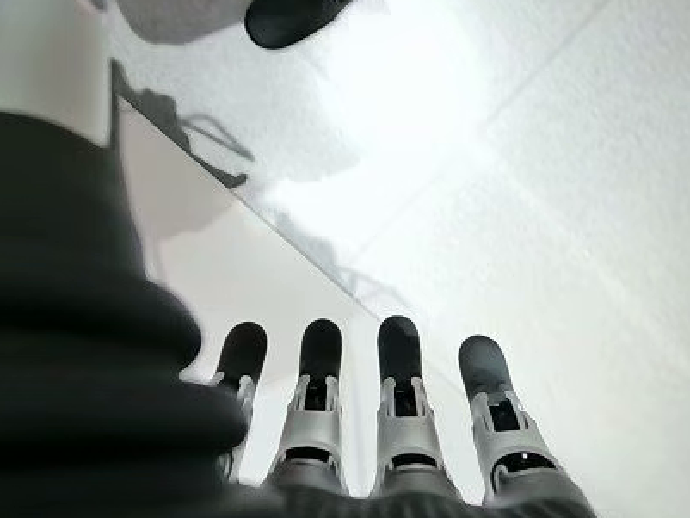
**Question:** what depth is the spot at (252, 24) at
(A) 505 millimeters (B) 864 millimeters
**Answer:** A

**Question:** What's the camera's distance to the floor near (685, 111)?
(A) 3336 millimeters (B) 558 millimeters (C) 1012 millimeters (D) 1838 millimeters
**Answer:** B

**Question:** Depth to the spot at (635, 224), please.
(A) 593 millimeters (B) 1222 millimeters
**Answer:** A

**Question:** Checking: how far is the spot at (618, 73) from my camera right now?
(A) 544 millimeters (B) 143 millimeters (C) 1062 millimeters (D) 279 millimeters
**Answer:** A

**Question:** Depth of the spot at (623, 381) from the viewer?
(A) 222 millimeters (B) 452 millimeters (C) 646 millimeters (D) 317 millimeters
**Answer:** C

